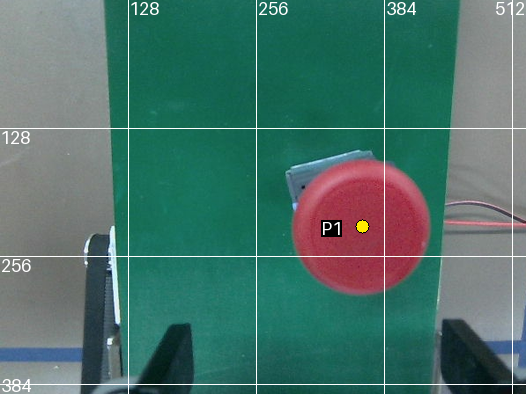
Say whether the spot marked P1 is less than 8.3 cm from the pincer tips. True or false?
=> True.
